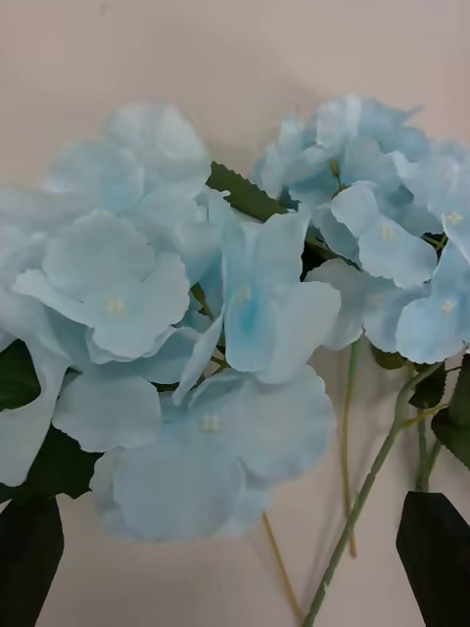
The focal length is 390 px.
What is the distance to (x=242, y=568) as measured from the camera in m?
0.226

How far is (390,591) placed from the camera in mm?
293

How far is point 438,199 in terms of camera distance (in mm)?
152

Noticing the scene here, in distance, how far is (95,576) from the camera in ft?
0.606

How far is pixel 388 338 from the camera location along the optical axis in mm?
160

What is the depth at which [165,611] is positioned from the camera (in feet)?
0.666

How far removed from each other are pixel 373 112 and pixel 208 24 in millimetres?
114

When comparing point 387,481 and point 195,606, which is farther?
point 387,481

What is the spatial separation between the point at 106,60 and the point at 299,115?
0.121 m

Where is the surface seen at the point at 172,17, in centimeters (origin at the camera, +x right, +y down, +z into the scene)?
(-3.2, -16.0, 20.4)

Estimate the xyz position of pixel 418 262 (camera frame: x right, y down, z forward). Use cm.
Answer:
(7.3, -2.0, 15.1)

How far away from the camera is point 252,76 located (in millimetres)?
229

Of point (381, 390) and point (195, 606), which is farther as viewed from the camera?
point (381, 390)

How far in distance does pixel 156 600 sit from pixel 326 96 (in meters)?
0.322

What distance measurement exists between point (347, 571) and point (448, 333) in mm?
207

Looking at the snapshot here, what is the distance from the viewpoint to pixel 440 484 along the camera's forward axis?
324 millimetres

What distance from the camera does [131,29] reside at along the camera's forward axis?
0.193 meters

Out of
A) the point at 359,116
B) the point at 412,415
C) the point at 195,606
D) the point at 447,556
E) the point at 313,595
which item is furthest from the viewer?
the point at 412,415

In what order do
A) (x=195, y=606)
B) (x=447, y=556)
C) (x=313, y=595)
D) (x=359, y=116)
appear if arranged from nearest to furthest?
(x=447, y=556) < (x=359, y=116) < (x=195, y=606) < (x=313, y=595)

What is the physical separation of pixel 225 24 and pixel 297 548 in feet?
1.064

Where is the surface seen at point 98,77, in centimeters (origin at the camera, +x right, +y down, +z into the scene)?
(-6.5, -11.5, 18.5)

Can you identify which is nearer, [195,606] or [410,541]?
[410,541]
